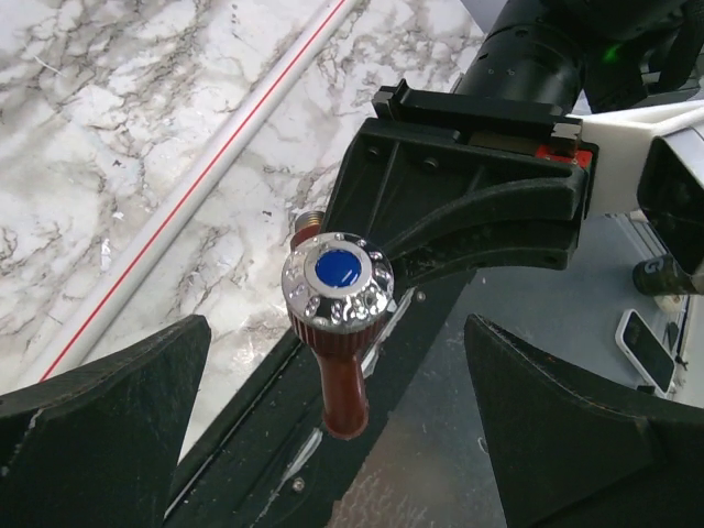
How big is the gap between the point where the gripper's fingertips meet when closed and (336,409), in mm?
50

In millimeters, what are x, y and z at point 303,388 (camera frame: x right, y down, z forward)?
(-50, 115, 414)

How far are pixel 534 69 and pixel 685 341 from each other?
0.917m

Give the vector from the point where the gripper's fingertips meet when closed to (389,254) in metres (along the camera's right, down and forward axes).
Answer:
(0.021, -0.025, 0.034)

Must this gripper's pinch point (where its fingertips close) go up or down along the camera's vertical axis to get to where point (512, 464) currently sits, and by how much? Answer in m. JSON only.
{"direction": "down", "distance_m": 0.029}

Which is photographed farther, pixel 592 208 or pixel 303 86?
pixel 303 86

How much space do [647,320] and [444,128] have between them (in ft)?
2.575

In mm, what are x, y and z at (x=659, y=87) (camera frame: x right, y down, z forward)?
(160, -96, 224)

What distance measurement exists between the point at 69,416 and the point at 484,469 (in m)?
0.522

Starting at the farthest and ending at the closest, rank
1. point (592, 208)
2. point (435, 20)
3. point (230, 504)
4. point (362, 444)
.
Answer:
point (435, 20), point (362, 444), point (230, 504), point (592, 208)

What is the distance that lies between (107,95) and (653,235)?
96.1 centimetres

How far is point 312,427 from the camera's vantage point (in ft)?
1.343

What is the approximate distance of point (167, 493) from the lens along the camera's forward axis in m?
0.119

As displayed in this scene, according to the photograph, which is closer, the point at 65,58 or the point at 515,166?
the point at 515,166

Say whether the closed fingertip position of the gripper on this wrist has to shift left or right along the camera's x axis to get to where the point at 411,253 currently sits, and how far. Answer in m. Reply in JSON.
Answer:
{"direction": "right", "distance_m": 0.033}

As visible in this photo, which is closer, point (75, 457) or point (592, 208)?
point (75, 457)

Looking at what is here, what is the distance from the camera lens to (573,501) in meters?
0.075

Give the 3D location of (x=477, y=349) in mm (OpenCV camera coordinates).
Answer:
(37, 24, 131)

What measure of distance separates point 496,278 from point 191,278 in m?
0.394

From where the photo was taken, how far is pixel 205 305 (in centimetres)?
38.0

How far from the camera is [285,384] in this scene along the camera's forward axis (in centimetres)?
40.6

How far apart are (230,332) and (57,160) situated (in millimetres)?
198

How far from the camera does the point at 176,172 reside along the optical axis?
0.390 meters

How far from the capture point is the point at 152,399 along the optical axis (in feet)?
0.356

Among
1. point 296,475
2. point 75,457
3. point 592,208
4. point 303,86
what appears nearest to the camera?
point 75,457

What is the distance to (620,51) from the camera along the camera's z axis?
219 millimetres

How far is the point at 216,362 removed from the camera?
37.6 centimetres
